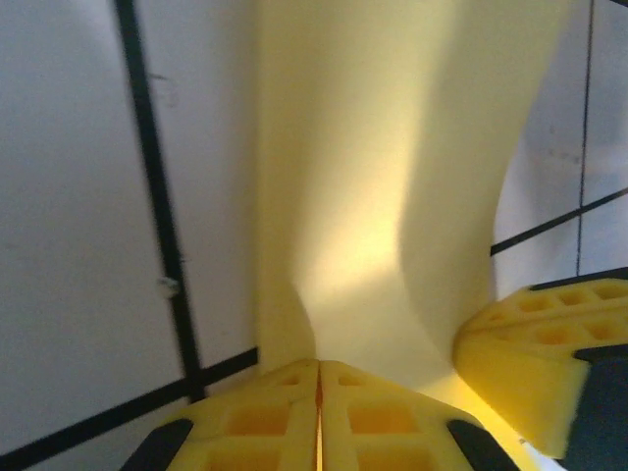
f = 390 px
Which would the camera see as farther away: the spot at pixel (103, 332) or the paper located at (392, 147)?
paper located at (392, 147)
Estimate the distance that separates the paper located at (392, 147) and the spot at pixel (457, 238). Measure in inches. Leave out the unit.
1.7
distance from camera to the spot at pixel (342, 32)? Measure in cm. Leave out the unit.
8.9
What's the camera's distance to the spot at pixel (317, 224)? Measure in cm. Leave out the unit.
9.0
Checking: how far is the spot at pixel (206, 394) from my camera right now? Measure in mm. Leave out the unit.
80
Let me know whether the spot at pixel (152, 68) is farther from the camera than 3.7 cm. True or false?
True.
